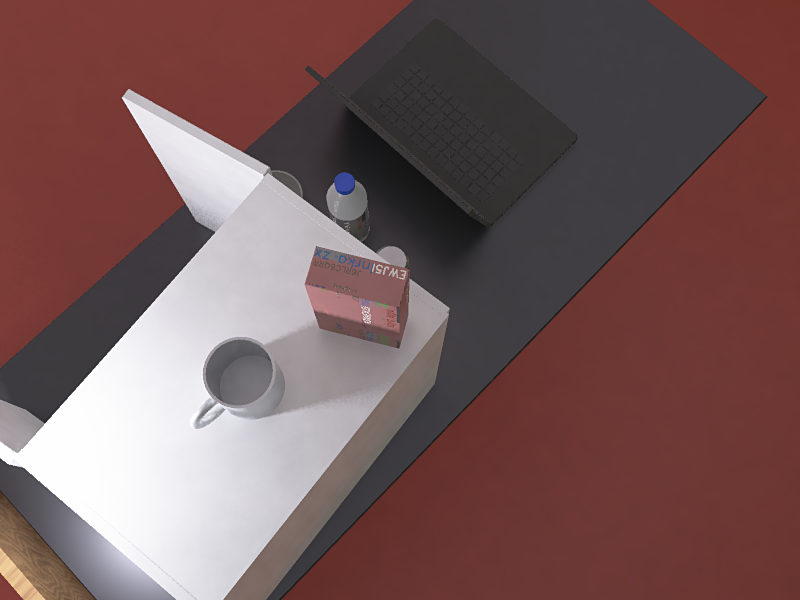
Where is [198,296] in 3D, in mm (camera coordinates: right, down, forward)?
(-229, -4, 1034)

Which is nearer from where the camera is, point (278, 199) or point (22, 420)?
point (278, 199)

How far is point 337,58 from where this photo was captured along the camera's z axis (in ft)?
8.671

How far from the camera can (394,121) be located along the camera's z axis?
1548 millimetres

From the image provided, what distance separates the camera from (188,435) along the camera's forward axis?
99.1cm

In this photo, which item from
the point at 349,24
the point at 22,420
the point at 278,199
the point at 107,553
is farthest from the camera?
the point at 349,24

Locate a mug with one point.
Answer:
(240, 382)

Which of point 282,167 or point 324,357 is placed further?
point 282,167

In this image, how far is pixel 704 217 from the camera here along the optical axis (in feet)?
8.233

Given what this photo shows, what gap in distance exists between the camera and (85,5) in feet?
8.826

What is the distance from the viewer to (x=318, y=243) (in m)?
1.052

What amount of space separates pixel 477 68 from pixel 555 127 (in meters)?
0.172

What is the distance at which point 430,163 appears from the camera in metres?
1.528

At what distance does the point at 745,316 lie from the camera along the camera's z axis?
2432mm

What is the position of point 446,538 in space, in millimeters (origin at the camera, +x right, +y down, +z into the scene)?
(116, 597, 2274)

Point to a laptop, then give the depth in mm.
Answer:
(459, 121), 1548 mm

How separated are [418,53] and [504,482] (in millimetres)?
1177

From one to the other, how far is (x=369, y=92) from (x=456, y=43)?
179 mm

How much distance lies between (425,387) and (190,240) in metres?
0.473
